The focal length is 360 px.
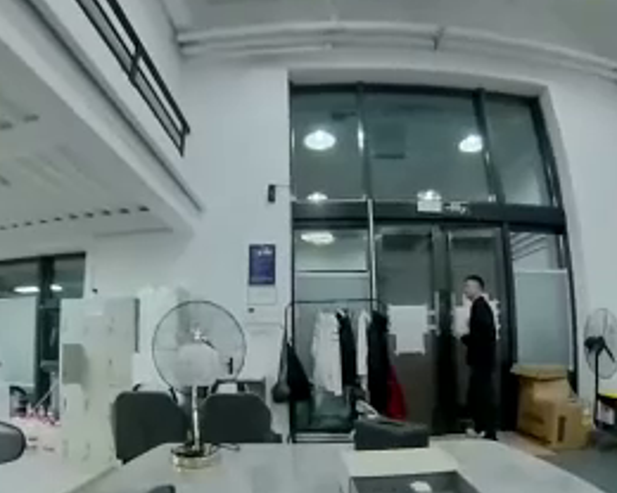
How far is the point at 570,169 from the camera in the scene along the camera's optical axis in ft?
13.456

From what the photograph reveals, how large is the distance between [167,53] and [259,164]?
5.588 ft

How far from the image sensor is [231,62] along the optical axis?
444.1 cm

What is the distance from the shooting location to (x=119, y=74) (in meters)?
2.144

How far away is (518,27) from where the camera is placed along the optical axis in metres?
4.173

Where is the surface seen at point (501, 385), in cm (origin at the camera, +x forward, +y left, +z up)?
(365.8, -224.0, -149.5)

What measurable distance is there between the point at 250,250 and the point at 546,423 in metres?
3.486

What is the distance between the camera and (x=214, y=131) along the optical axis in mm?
4169

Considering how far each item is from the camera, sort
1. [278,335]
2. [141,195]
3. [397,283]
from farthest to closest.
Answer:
[397,283], [278,335], [141,195]

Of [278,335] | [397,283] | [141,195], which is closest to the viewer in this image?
[141,195]

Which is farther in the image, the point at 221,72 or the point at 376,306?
the point at 221,72

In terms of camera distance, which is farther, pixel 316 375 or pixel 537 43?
pixel 537 43

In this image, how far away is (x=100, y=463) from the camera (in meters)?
2.787

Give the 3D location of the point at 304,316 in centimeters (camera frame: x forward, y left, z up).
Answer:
(382.0, 3.4, -75.0)

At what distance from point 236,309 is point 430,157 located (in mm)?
3034

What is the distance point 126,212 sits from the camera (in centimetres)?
382.8

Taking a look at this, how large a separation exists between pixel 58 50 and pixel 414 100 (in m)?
4.228

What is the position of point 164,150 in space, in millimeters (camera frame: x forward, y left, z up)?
(2820, 1147, 812)

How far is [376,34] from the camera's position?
13.823 ft

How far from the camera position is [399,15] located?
4172 millimetres

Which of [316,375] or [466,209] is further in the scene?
[466,209]

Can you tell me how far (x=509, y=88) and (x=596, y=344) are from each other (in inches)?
137.57

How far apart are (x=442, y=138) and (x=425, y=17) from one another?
1513mm
